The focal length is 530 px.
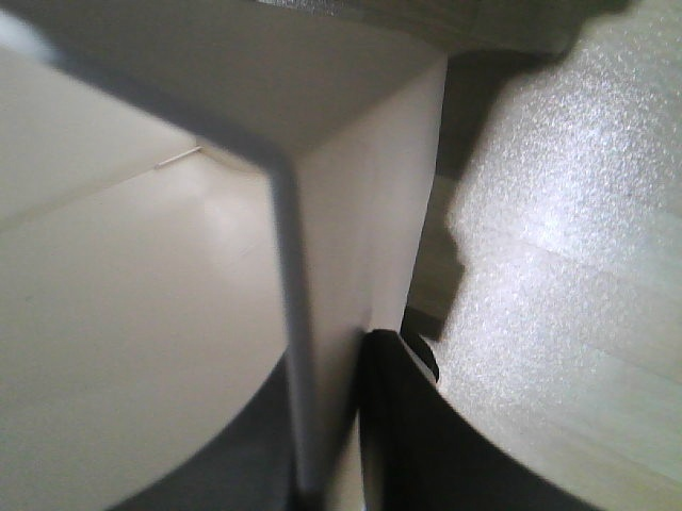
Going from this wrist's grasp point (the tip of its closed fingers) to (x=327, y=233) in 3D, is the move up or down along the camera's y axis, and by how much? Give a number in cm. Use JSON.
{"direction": "up", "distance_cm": 3.1}

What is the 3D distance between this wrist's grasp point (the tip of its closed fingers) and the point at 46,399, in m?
0.171

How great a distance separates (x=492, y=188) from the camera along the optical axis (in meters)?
0.684

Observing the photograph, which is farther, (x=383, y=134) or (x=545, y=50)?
(x=545, y=50)

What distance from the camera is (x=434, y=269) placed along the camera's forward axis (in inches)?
28.65

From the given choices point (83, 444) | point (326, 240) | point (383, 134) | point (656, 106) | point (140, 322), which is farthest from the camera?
point (656, 106)

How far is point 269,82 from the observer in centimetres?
7.4

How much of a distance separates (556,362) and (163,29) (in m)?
0.711

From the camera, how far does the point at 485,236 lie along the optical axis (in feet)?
2.284

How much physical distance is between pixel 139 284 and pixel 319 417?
0.264 m

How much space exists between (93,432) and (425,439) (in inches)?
7.94

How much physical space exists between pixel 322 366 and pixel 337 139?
51 mm

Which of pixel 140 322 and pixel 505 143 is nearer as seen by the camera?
pixel 140 322

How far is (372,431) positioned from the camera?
0.105m

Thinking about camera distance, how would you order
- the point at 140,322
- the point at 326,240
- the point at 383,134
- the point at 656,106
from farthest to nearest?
1. the point at 656,106
2. the point at 140,322
3. the point at 383,134
4. the point at 326,240

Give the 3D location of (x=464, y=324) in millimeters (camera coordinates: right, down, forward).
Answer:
(164, 118, 725)

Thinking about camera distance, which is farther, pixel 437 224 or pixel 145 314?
pixel 437 224

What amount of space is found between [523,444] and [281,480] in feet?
2.449

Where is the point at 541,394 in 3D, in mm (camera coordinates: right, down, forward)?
(260, 206, 703)

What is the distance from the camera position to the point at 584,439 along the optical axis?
693 mm

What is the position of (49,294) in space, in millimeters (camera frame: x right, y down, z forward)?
(-163, 31, 295)

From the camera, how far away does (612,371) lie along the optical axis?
66.7 cm

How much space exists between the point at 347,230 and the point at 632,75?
2.132ft

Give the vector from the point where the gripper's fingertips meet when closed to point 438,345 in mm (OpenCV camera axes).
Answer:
(132, 120, 622)

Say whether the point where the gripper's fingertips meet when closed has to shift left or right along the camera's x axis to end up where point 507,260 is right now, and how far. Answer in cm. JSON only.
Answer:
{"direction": "right", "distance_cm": 21.3}

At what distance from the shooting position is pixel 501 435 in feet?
2.401

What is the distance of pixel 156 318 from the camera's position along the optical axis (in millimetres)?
310
